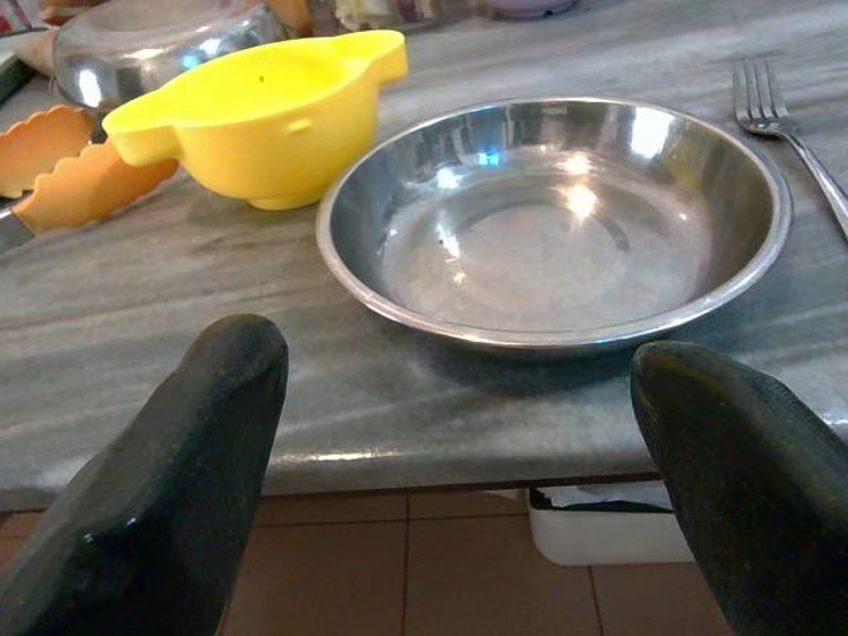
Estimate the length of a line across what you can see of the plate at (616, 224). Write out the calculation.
Real size ≈ 16.0 cm
Edge pixels: (317, 224), (789, 224)
Size in pixels = 789 - 317 = 472 px
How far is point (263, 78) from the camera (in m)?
0.288
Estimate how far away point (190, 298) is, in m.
0.227
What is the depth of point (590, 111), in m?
0.241
